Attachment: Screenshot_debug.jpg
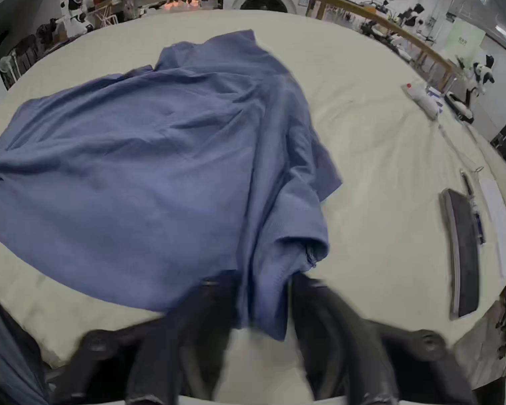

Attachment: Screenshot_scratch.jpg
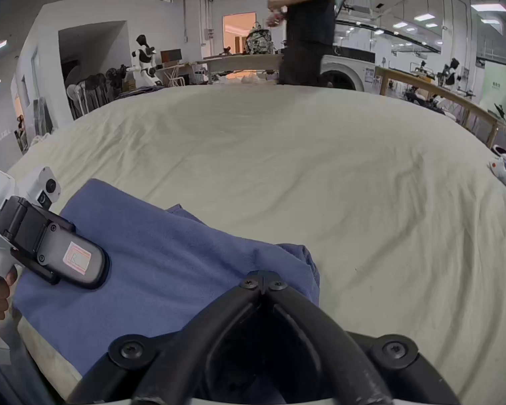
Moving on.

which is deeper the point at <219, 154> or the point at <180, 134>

point at <180, 134>

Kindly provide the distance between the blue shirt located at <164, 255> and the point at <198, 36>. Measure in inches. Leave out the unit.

259.7

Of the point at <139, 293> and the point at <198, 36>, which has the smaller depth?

point at <139, 293>

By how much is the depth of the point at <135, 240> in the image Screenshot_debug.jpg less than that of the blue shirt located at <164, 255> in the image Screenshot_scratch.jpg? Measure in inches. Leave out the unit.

2.6

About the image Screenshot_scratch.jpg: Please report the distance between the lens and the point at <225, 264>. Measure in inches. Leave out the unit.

7.3

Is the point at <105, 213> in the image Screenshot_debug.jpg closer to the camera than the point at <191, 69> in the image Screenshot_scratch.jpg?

yes

